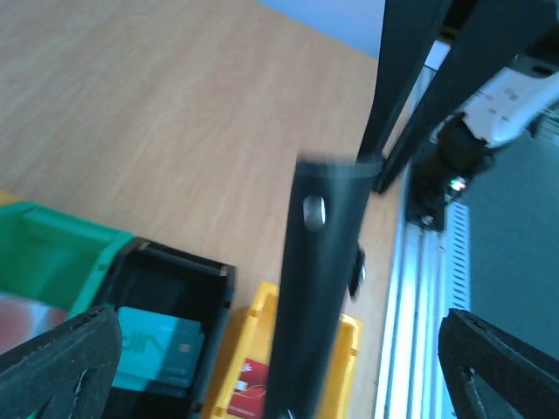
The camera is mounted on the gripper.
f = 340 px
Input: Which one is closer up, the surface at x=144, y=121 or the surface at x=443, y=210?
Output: surface at x=144, y=121
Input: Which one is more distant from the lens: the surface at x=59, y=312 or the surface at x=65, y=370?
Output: surface at x=59, y=312
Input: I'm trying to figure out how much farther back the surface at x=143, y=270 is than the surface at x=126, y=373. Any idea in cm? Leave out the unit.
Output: 5.7
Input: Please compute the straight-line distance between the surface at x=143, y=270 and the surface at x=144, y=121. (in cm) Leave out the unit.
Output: 21.9
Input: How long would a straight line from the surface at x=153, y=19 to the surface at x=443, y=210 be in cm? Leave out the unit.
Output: 58.7
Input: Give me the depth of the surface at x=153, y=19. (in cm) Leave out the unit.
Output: 58.1
